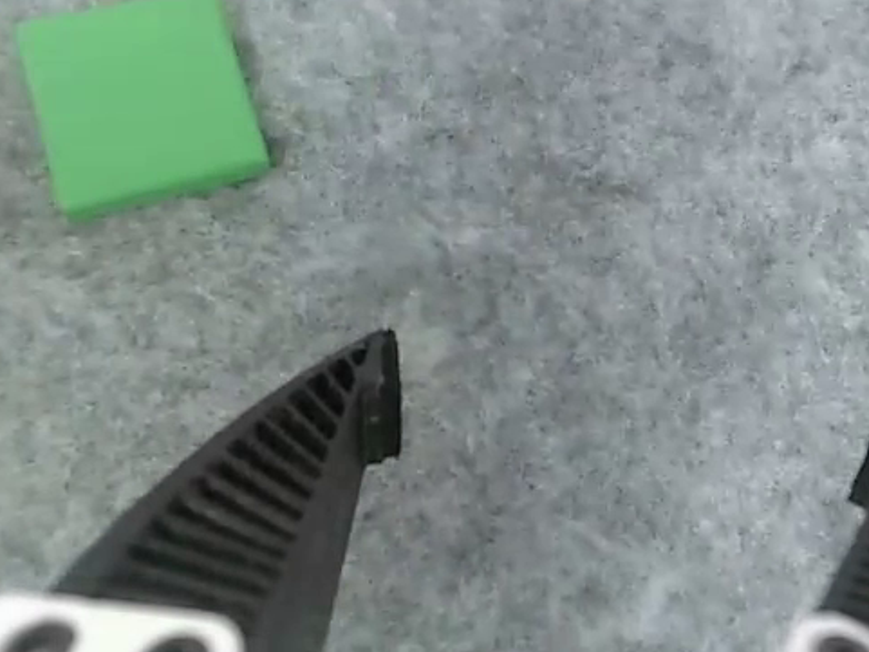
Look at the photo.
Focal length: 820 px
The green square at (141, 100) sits 0.146 meters from the camera.
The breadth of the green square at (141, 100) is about 0.035 meters.
